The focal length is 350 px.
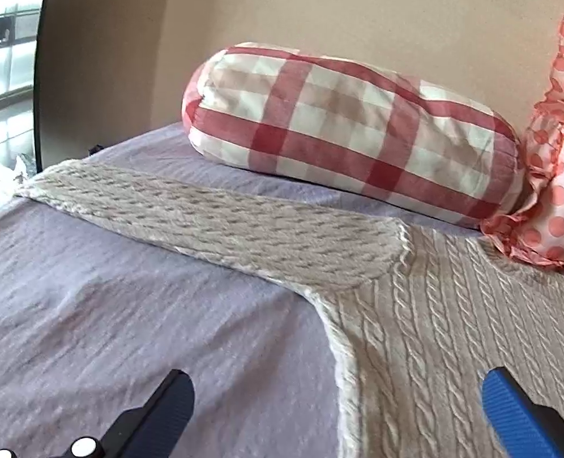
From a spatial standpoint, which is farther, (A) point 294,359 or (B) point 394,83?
(B) point 394,83

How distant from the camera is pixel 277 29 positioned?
0.514 metres

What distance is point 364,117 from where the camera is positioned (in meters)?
0.371

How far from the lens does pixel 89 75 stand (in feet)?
2.140

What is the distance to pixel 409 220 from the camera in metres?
0.396

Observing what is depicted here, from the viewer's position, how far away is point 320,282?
25.6 cm

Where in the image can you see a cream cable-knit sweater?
[455,360]

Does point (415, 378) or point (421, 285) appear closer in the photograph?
point (415, 378)

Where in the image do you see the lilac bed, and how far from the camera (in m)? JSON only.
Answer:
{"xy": [87, 332], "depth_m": 0.187}

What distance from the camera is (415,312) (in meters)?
0.248

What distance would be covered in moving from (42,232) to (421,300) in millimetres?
337

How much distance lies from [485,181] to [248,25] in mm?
452

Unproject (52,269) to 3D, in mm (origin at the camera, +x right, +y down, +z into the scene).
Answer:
(-181, 23, 227)

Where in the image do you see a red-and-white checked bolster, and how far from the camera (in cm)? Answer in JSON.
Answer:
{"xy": [353, 133], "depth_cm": 37.0}

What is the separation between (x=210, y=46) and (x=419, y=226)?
1.574ft

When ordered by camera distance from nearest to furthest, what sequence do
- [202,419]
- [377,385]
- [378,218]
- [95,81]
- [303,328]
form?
1. [202,419]
2. [377,385]
3. [303,328]
4. [378,218]
5. [95,81]

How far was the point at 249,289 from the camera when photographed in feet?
0.809

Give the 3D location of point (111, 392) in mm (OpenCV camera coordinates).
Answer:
(-96, 82, 156)

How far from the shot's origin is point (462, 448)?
149 mm

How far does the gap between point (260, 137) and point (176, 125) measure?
0.237 metres
